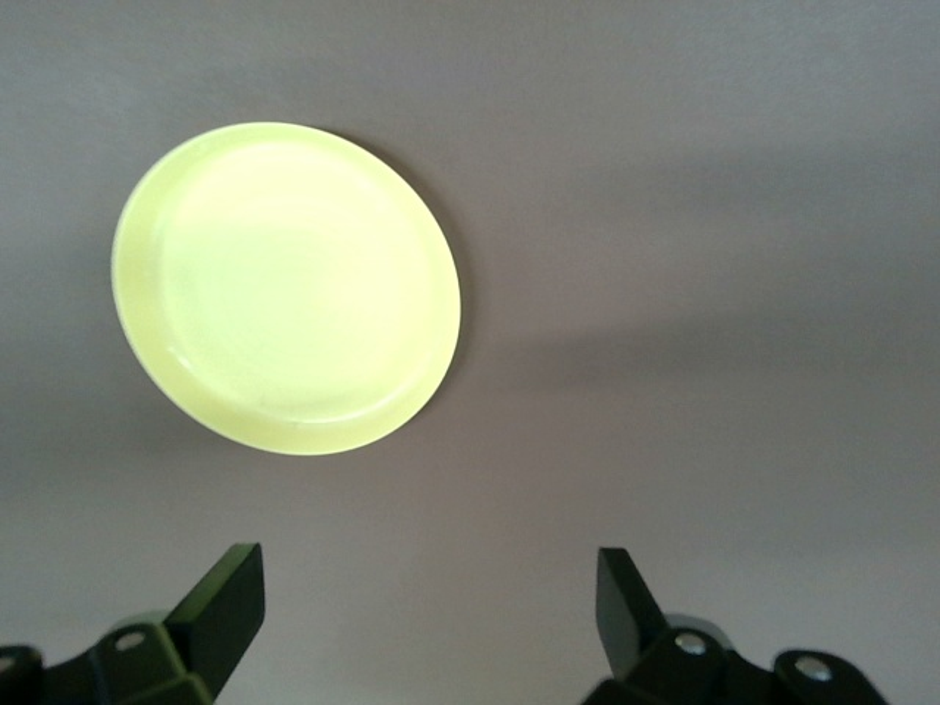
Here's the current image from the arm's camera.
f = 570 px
Quick one: is the yellow plate seen at (285, 275) under 38 centimeters wide? Format: JSON -> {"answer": true}
